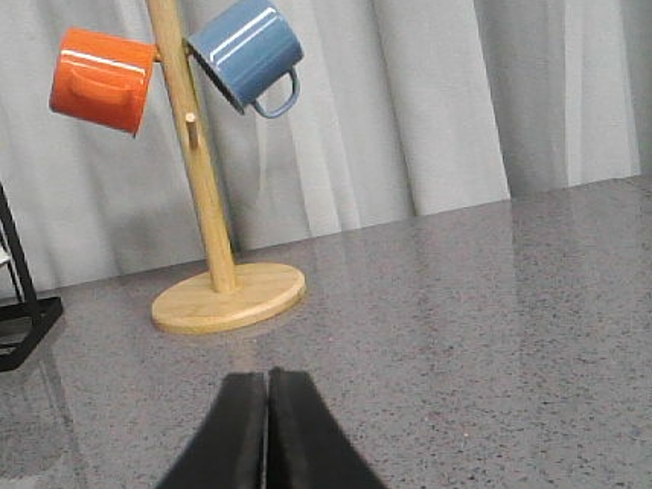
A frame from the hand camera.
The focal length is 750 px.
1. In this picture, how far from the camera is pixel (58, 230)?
782 millimeters
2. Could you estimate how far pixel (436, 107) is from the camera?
752 millimeters
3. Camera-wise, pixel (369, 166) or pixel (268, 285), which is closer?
pixel (268, 285)
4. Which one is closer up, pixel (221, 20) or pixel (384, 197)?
pixel (221, 20)
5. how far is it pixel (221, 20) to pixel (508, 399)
351 millimeters
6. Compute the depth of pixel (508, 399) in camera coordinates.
409 millimeters
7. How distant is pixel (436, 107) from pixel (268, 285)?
264 millimeters
